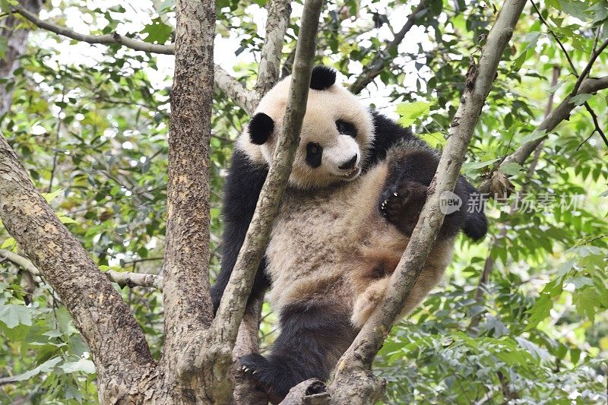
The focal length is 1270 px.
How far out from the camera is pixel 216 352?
4895 mm

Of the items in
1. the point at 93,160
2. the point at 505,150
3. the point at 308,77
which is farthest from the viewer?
the point at 93,160

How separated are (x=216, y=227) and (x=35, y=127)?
2241mm

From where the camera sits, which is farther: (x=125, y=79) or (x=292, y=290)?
(x=125, y=79)

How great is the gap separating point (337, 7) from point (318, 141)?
4.61m

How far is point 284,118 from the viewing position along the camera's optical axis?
15.4 feet

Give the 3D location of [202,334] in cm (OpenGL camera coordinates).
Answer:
(-42, -55, -530)

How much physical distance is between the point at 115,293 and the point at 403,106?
2346mm

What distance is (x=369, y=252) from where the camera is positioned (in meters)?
7.34

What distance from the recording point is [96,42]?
9.91 m

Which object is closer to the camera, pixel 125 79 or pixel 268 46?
pixel 268 46

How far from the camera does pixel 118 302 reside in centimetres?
580

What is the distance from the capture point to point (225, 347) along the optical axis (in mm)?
4918

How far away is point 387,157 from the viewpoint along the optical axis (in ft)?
25.8

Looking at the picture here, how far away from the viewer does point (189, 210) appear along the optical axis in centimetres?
627

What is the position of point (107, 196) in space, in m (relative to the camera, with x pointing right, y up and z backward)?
(-1.83, 0.06, -11.83)

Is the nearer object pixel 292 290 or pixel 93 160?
pixel 292 290

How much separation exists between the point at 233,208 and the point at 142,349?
110 inches

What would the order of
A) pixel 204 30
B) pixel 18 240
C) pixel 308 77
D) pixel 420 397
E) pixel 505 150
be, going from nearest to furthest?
pixel 308 77
pixel 18 240
pixel 204 30
pixel 505 150
pixel 420 397

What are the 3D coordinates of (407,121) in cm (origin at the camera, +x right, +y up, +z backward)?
(62, 48, -755)

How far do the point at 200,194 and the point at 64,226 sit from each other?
0.73m

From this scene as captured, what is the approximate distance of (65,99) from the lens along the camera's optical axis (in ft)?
46.7

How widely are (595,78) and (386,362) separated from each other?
13.3 ft
